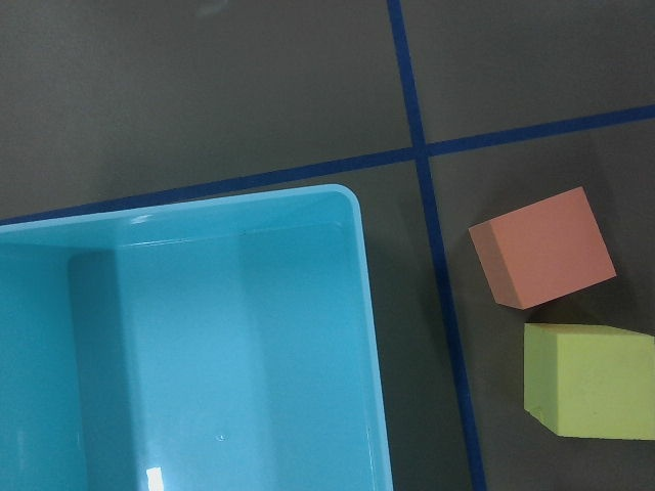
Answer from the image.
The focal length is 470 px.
Q1. Work out how far the spot at [631, 77] is from the camera's viewpoint.
A1. 14.1 inches

Q2. Tell me if the spot at [558, 385] is beyond 7.3 inches from the camera.
A2. Yes

Q3. If I'm looking through this camera, how far away is the spot at [282, 36]?
A3. 14.8 inches

Q4. Distance of the spot at [211, 412] from camera < 6 inches?
A4. No

Q5. Measure how far the spot at [225, 392] and the spot at [282, 36] are from each other.
A5. 11.1 inches

Q6. How far does the camera sit from the spot at [225, 392]?
A6. 14.4 inches

